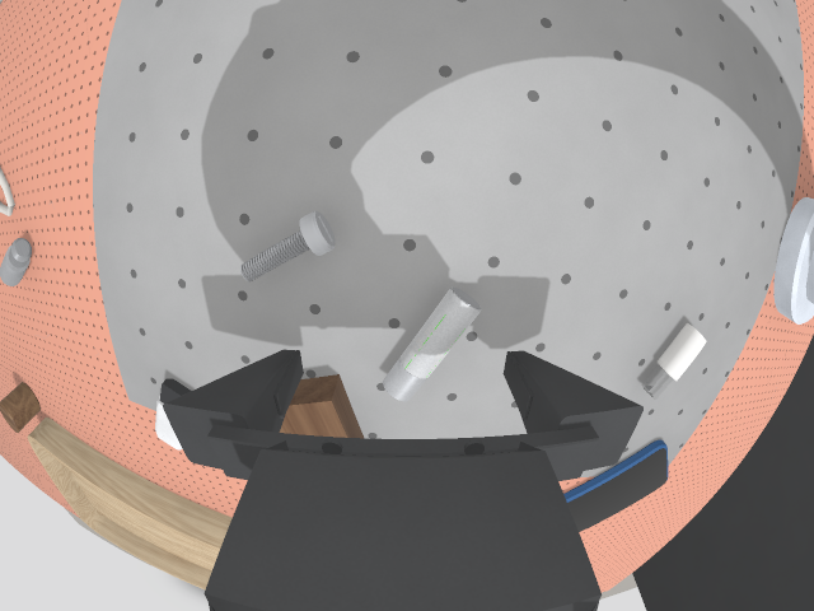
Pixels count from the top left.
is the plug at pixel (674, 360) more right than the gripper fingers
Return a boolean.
True
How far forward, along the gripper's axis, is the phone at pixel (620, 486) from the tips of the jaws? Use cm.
0.7 centimetres forward.
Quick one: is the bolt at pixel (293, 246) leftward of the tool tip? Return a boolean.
True
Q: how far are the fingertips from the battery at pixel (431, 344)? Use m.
I'd put it at 0.014 metres.
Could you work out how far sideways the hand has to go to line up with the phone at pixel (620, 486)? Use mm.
Estimate: 152 millimetres to the right.
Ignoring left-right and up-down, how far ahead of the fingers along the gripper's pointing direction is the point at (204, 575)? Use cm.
Roughly 0.9 centimetres ahead of the tips.
